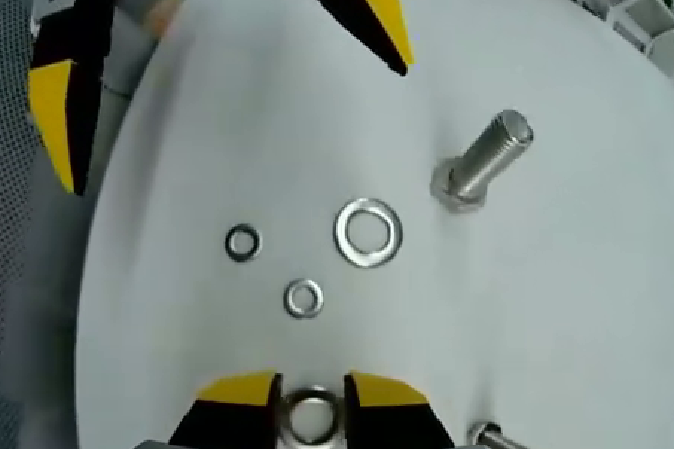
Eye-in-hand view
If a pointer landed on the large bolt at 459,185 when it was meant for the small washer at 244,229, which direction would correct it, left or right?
Left

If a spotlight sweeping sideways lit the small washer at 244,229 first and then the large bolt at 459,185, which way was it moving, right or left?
Right

